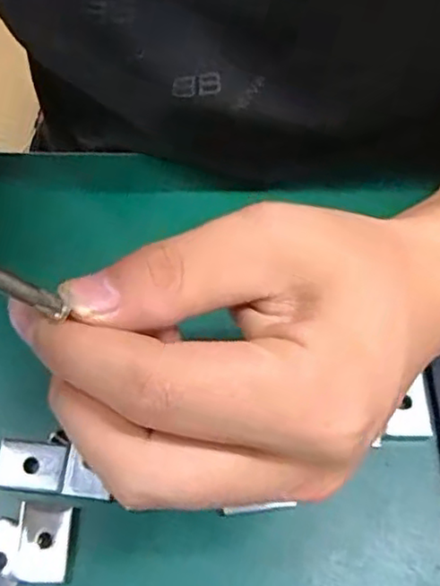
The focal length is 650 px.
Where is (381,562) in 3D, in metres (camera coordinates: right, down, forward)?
(0.059, 0.100, 0.246)

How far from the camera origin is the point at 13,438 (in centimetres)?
25.9

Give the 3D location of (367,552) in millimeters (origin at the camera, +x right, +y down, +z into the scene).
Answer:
(54, 97, 247)

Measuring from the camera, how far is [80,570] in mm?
240

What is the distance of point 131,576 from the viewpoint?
0.787ft

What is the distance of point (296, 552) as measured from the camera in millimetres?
246

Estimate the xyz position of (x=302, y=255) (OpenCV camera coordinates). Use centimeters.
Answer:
(2.0, -0.9, 16.6)

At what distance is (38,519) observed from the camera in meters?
0.243

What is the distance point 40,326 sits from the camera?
0.151 meters

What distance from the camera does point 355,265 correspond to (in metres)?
0.169

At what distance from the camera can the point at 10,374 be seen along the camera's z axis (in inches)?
10.83

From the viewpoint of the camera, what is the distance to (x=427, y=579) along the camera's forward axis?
0.800 ft
